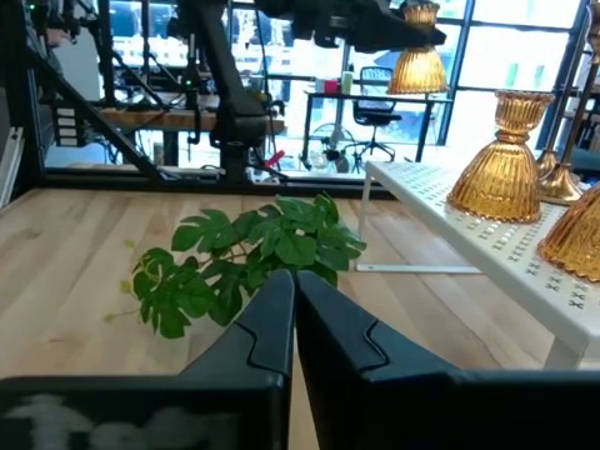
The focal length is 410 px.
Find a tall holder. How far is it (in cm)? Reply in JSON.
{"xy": [560, 193], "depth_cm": 35.2}
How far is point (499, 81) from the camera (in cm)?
354.8
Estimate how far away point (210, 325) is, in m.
0.386
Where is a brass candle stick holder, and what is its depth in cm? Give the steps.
Position in the image: (494, 193)
Opposite edges: (492, 218), (507, 91)
Size in pixels = √((507 - 492)² + (218 - 91)²) = 128 px
Physical size ≈ 9.7 cm
Distance = focal length × physical size / size in pixels = 410 × 9.7 / 128 = 31.1 cm
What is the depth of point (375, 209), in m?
0.736
